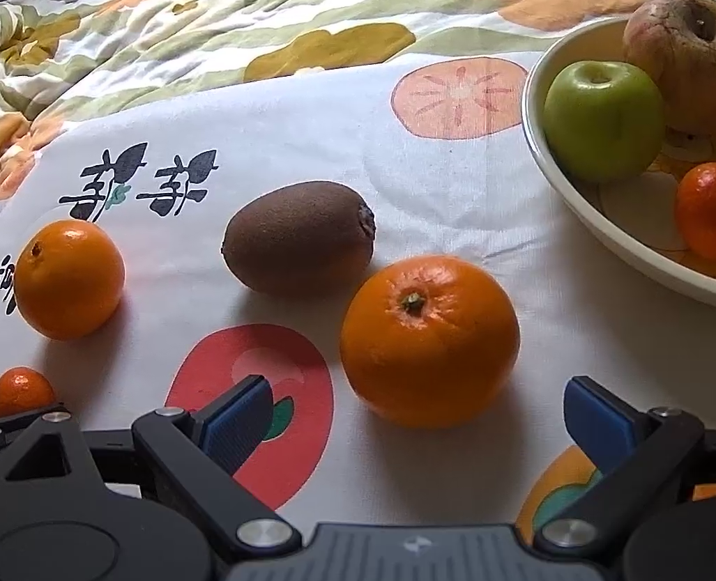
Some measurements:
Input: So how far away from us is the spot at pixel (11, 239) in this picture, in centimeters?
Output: About 31.4 centimeters from the camera.
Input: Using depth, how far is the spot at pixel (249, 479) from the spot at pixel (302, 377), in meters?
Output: 0.046 meters or so.
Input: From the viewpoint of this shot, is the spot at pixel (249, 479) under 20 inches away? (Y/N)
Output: Y
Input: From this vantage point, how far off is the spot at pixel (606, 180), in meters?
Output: I'd estimate 0.193 meters.
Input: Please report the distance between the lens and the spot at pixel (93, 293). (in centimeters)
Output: 22.1 centimeters from the camera.
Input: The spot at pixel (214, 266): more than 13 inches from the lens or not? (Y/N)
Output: N
